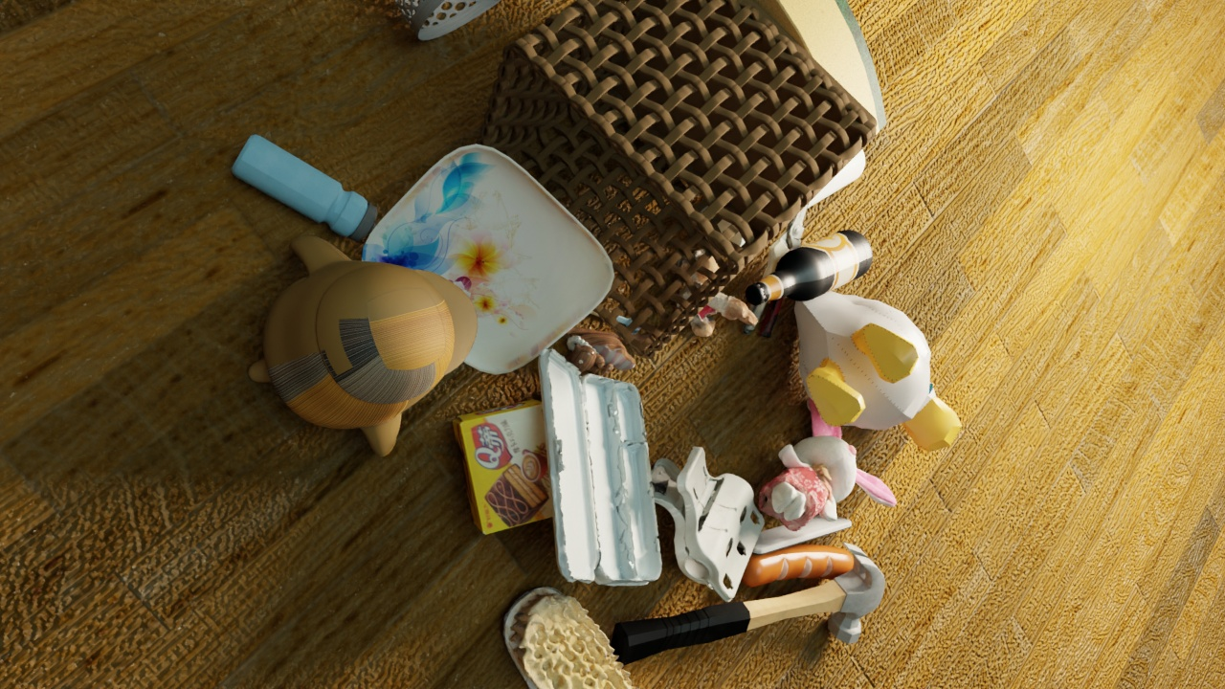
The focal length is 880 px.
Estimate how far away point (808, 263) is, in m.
0.945
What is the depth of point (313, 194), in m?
0.740
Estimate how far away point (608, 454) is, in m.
0.791
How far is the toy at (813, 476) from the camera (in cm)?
99.7
